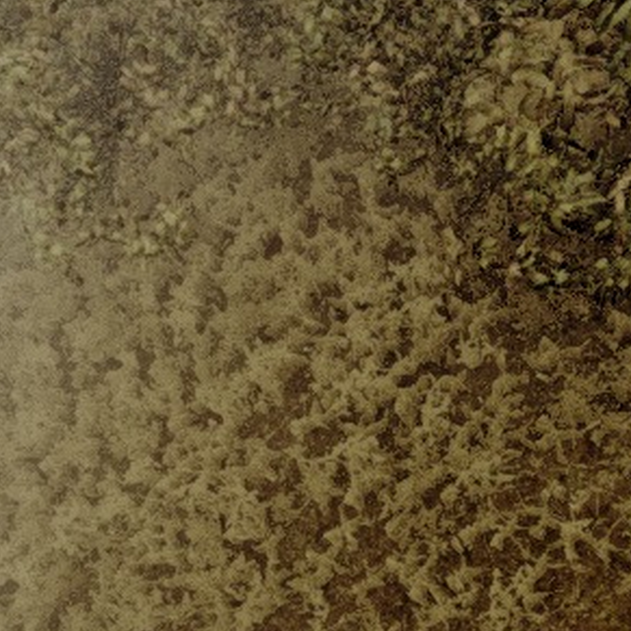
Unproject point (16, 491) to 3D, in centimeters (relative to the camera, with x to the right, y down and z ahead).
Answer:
(-382, 222, 820)

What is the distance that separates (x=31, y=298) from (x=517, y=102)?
810 centimetres

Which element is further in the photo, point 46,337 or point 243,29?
point 46,337

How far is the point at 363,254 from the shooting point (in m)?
7.60

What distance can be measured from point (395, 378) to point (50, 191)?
4196 mm

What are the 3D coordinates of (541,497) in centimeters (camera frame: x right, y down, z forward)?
(201, 168, 637)

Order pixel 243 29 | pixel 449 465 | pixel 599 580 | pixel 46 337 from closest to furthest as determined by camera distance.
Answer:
pixel 599 580 → pixel 449 465 → pixel 243 29 → pixel 46 337

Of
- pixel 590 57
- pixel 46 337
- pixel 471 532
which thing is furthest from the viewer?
pixel 46 337

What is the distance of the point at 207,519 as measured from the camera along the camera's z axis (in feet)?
24.9

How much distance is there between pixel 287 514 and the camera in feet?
23.4

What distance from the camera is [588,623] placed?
5753mm

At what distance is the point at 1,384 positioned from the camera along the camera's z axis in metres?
9.76

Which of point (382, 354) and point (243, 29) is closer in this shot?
point (382, 354)

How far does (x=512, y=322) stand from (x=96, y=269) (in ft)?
18.5

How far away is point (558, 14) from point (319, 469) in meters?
4.80

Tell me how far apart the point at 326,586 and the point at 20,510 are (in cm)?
401

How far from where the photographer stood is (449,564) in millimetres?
6378

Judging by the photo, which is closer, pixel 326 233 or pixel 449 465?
pixel 449 465

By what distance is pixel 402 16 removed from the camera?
20.5 feet

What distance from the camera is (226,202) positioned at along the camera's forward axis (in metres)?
9.23

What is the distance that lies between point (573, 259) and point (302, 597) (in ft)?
13.4

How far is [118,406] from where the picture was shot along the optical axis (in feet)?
28.2

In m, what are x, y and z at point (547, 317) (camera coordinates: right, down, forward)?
(2.14, 0.09, 6.97)
